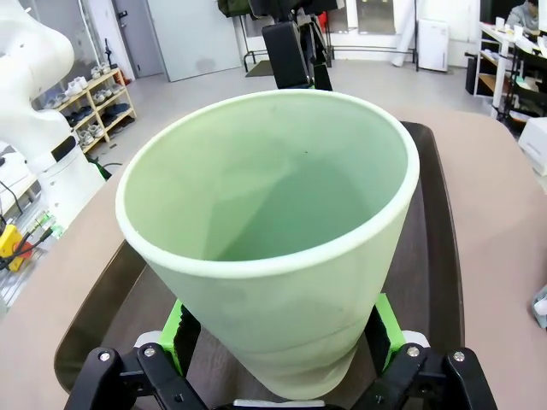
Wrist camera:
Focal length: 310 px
The spot at pixel (83, 14) lies at roughly 2.22 meters from the camera.
Looking through the camera, the spot at pixel (486, 260) is about 0.23 meters away.
Out of the spot at pixel (438, 192) and the spot at pixel (487, 77), closest to the camera is the spot at pixel (438, 192).
